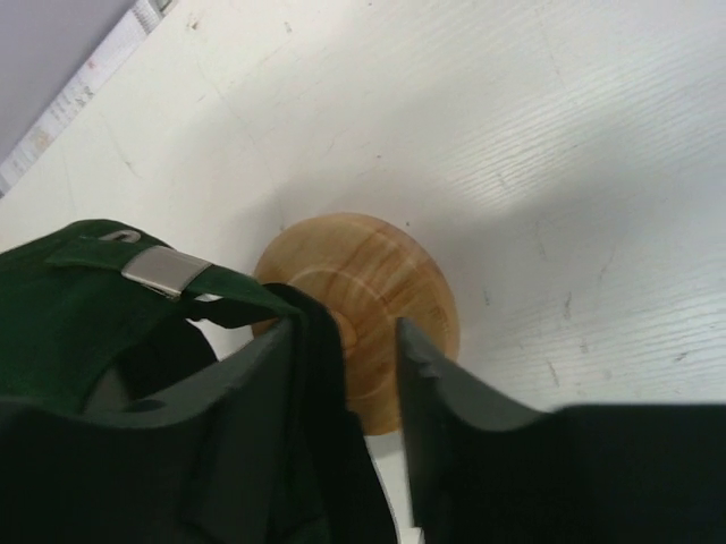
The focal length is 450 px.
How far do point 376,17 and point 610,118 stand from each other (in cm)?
14.1

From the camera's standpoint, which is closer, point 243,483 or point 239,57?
point 243,483

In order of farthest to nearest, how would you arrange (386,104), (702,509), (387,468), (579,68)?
(387,468), (386,104), (579,68), (702,509)

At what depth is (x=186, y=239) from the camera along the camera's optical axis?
371 mm

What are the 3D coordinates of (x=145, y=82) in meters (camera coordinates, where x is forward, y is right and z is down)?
(0.348, -0.172, -0.156)

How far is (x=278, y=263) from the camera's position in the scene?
30.3 cm

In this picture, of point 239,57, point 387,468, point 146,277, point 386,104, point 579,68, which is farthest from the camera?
point 387,468

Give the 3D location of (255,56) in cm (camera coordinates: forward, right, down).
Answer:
(29.8, -7.3, -15.0)

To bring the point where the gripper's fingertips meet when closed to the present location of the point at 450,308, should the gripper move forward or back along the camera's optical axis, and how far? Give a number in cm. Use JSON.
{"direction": "forward", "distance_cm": 11.9}

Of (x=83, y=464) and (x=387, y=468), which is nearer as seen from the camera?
(x=83, y=464)

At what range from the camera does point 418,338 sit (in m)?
0.121

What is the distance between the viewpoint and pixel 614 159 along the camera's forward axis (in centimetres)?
22.0

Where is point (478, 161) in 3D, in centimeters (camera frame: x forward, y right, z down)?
(25.0, 6.5, -6.6)

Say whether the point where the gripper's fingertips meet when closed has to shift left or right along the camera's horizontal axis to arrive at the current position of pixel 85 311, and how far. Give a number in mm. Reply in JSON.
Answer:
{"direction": "left", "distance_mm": 69}

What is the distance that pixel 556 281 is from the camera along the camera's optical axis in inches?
9.71

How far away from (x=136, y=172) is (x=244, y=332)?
0.547 ft

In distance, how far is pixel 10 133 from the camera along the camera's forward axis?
0.444m

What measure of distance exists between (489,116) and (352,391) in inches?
7.46

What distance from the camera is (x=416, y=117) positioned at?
0.259m

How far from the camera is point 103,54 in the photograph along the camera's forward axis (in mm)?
375

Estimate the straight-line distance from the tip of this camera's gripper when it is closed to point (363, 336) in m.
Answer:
0.133

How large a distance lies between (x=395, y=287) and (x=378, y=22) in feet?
0.509

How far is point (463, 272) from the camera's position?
0.269 meters

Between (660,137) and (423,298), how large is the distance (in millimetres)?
143

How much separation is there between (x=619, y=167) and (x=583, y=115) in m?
0.032

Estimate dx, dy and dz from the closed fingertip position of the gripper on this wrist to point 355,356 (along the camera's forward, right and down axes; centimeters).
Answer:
(13.7, 0.1, 3.4)

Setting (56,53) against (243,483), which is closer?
(243,483)
